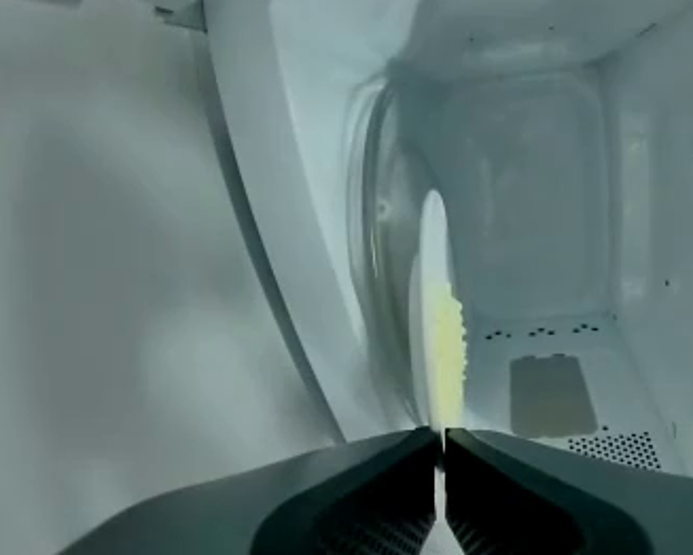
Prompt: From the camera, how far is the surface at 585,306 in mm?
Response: 295 millimeters

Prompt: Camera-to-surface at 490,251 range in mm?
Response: 318 millimeters

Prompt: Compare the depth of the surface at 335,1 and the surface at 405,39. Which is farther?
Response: the surface at 405,39

